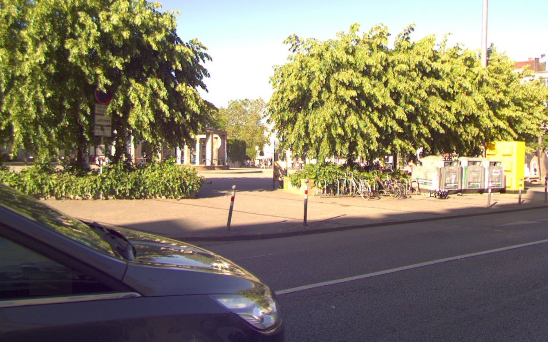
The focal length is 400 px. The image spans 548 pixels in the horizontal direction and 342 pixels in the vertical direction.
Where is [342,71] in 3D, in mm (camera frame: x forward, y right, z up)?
(15324, 2598, 3646)

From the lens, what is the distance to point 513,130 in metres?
21.8

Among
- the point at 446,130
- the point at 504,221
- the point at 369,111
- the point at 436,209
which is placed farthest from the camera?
the point at 446,130

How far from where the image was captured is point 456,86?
61.6 ft

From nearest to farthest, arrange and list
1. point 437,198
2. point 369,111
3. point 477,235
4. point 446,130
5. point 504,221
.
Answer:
point 477,235
point 504,221
point 437,198
point 369,111
point 446,130

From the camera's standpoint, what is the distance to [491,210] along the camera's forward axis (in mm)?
13279

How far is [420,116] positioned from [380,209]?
7966 mm

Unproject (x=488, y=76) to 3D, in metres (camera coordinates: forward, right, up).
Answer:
(19.60, 10.19, 4.32)

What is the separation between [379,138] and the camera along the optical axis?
58.2 feet

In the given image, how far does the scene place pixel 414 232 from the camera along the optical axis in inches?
347

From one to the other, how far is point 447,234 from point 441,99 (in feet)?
37.2

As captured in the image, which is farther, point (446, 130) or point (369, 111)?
point (446, 130)

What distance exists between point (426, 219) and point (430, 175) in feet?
23.0

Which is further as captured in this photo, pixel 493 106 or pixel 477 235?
pixel 493 106

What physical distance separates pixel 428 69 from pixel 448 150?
15.6 feet

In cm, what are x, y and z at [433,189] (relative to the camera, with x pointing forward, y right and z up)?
(1701, 655, -70)

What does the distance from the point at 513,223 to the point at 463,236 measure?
3.05 meters

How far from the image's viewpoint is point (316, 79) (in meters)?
16.0

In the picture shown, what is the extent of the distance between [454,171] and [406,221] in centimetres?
856

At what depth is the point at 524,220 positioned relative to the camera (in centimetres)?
1081

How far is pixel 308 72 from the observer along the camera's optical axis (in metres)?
17.4

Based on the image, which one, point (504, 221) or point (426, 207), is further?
point (426, 207)

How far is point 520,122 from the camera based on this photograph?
20.9m
